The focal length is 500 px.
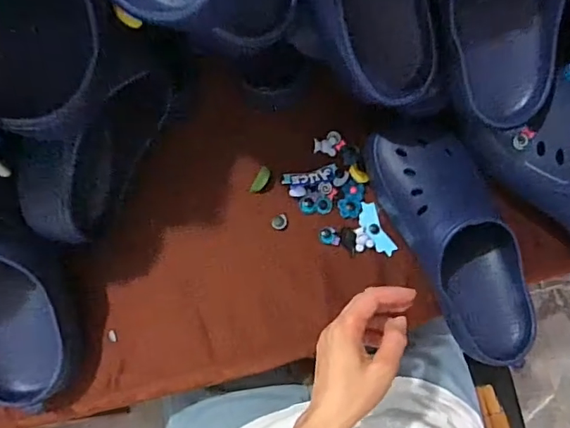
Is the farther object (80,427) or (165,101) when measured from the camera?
(80,427)

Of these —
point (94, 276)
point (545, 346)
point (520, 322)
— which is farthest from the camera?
point (545, 346)

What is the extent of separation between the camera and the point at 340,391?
38.4cm

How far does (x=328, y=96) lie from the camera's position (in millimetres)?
551

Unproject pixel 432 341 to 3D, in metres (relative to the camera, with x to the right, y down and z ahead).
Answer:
(0.193, 0.167, 0.615)

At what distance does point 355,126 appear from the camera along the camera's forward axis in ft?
1.842

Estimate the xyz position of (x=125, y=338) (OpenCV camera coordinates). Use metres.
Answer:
(-0.157, 0.129, 0.529)

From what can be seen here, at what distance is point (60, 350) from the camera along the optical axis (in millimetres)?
482

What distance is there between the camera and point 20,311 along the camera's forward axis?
48.0 centimetres

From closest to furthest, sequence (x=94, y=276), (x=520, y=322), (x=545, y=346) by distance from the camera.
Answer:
(x=520, y=322) → (x=94, y=276) → (x=545, y=346)

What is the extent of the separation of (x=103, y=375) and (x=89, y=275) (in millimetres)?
99

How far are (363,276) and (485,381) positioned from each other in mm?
302

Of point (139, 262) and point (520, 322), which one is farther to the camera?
point (139, 262)

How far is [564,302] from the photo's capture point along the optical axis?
1.147 metres

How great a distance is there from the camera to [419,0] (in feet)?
1.409

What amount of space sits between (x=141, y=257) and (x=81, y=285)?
61mm

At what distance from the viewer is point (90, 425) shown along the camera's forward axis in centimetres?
114.3

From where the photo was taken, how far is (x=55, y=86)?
17.63 inches

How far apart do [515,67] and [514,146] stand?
0.075 meters

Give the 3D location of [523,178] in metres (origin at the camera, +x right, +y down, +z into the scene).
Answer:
(0.241, -0.036, 0.479)

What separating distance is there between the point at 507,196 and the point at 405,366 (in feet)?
0.806

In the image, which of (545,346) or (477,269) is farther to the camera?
(545,346)

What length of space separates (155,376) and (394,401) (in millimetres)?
270
